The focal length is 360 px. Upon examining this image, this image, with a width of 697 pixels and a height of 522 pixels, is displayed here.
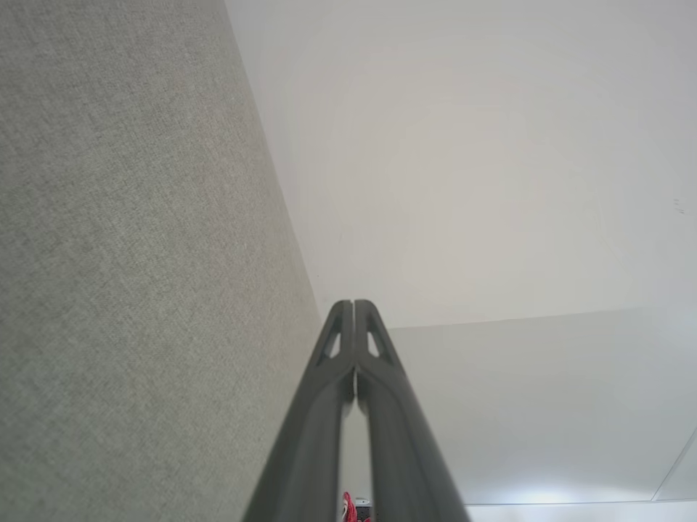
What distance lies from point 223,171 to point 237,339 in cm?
12.2

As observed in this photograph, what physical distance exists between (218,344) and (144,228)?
0.300 feet

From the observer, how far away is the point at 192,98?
23.0 cm

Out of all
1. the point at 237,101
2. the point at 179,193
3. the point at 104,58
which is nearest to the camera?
the point at 104,58

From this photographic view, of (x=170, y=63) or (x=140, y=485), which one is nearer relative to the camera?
(x=140, y=485)

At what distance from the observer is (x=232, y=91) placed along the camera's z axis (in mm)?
295

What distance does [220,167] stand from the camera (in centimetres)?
25.6

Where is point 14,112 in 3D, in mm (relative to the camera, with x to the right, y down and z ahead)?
(-120, -53, 123)

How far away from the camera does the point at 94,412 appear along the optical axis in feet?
0.49

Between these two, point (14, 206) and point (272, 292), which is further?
point (272, 292)

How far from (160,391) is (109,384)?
0.103ft

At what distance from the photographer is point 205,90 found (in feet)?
0.82

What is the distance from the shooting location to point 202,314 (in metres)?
0.22

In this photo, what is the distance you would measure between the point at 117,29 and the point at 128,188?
82mm

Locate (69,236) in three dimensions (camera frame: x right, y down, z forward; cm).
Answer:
(-11.2, -1.0, 14.1)

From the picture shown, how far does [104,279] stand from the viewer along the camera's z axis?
156mm

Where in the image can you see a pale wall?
(512, 146)

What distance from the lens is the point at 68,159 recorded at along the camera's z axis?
0.14 meters
